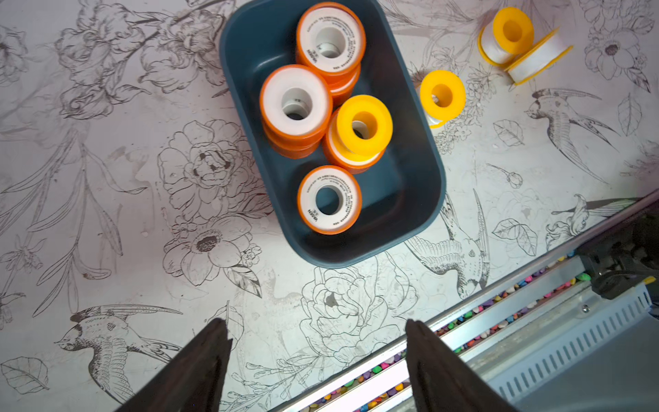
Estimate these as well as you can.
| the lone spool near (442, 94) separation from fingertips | 29.6 cm |
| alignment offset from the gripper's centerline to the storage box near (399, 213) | right: 9.3 cm and down: 4.5 cm |
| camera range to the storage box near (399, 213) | 26.8 cm |
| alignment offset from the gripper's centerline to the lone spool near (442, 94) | right: 15.1 cm and up: 7.0 cm |
